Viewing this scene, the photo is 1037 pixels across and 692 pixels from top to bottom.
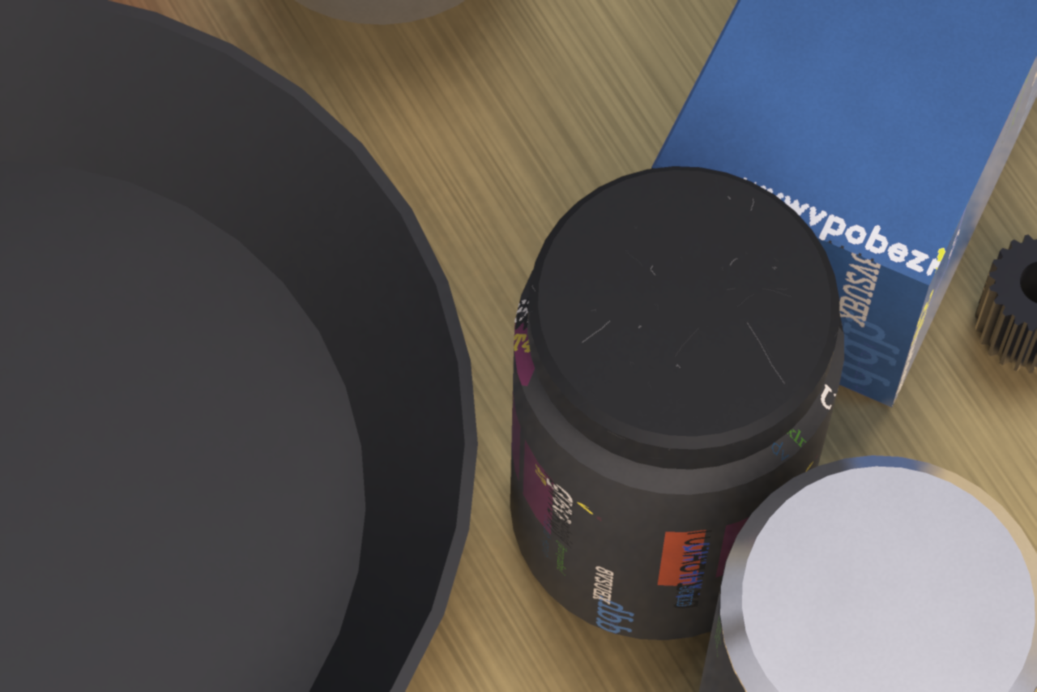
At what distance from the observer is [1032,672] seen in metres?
0.61

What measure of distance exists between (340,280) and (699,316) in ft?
0.46

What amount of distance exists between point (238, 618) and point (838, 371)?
0.17 m

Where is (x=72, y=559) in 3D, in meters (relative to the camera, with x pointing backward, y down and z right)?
(-0.746, 0.051, -0.106)

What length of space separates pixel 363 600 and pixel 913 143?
0.17 m

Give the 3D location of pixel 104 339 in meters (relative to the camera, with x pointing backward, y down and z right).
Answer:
(-0.769, -0.002, -0.102)

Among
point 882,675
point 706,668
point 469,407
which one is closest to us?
point 882,675

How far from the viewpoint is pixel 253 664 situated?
73.6 centimetres

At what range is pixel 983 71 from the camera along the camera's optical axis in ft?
2.38

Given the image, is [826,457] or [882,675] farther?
[826,457]

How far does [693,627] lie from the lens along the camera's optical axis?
73.1 cm

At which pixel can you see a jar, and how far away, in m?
(665, 390), 0.639 m

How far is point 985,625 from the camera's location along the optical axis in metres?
0.62

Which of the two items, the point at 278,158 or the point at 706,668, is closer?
the point at 706,668

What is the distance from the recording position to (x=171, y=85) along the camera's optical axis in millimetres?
767

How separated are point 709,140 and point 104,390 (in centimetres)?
16.2

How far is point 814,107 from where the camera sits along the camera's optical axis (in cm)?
72.1

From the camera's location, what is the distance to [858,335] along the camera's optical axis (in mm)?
742
